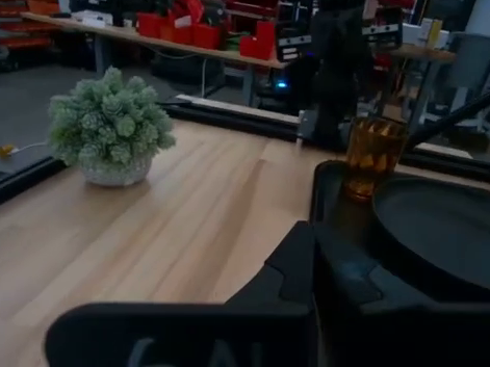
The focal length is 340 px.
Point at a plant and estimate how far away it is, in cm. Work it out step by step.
Pixel: (111, 127)
Opposite edges: (51, 148), (155, 100)
Size in pixels = √((155 - 51)² + (148 - 100)²) = 115 px
Actual size ≈ 13.1 cm
Distance from the camera = focal length × actual size / size in pixels = 340 × 13.1 / 115 = 38.7 cm
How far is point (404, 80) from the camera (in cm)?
294.0
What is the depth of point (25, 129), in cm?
241.8
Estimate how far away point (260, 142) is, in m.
0.670
